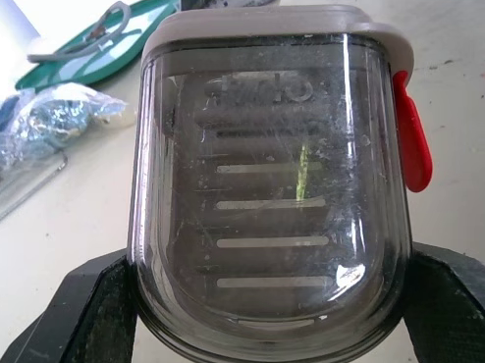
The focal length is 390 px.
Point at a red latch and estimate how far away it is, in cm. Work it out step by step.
Position in the image: (411, 128)
Edges: (405, 71), (421, 191)
Apparent size = √((421 − 405)² + (191 − 71)²) = 121 px
True size ≈ 3.3 cm
Distance = focal length × true size ÷ apparent size = 390 × 3.3 ÷ 121 = 10.6 cm
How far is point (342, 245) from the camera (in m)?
0.084
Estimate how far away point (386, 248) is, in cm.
8.5
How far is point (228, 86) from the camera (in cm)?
9.5
